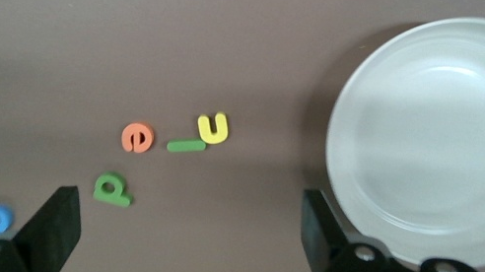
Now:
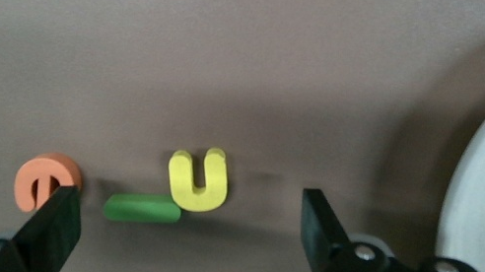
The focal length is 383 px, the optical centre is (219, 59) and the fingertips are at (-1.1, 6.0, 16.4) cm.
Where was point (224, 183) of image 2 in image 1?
[226, 128]
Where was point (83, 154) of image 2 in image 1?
[153, 120]
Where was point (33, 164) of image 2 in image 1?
[130, 127]
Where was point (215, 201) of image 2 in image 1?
[222, 137]
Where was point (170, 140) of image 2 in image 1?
[196, 109]
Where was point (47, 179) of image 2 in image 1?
[138, 134]
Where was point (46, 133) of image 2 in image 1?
[134, 111]
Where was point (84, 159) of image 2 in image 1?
[154, 122]
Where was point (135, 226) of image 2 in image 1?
[183, 153]
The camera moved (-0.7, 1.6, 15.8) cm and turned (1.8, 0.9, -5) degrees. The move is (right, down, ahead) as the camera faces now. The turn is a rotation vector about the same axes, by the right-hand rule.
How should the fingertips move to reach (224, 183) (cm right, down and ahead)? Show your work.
Same point in image 1: (226, 128)
Lens distortion: small
Corrected for the turn = (226, 128) rotated by (-1.8, -0.9, 5) degrees = (213, 141)
Parallax in y = 141 - 183 = -42 px
Pixels from centre = 141 - 59 = 82 px
Depth = (focal length · move down - pixels from centre · move ahead) / parallax = (383 · 1.6 - 82 · 15.8) / (-42) = (612.8 - 1295.6) / (-42) = -682.8 / (-42) = 16.3 cm
Right of the camera = (x - centre x) · depth / focal length = (224 - 219) · 16.3 / 383 = 0.2 cm
Down from the camera = (y - centre y) · depth / focal length = (183 - 59) · 16.3 / 383 = 5.3 cm
From the fingertips = (right, down, depth) - fingertips = (0.2, 5.3, 16.3) - (-1.1, 6.0, 16.4) = (1.3, -0.7, -0.1) cm
Between the fingers? yes
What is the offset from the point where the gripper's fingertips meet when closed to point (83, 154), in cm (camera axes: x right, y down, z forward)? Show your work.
Same point in image 1: (153, 120)
Lens distortion: small
Corrected for the turn = (153, 120) rotated by (-1.8, -0.9, 5) degrees = (141, 126)
Parallax in x = 141 - 83 = 58 px
Pixels from centre = 141 - 219 = -78 px
Depth = (focal length · move right - pixels from centre · move ahead) / parallax = (383 · (-0.7) - (-78) · 15.8) / 58 = (-268.1 - (-1232.4)) / 58 = 964.3 / 58 = 16.6 cm
Right of the camera = (x - centre x) · depth / focal length = (83 - 219) · 16.6 / 383 = -5.9 cm
Down from the camera = (y - centre y) · depth / focal length = (154 - 59) · 16.6 / 383 = 4.1 cm
From the fingertips = (right, down, depth) - fingertips = (-5.9, 4.1, 16.6) - (-1.1, 6.0, 16.4) = (-4.8, -1.9, 0.2) cm
Between the fingers? no
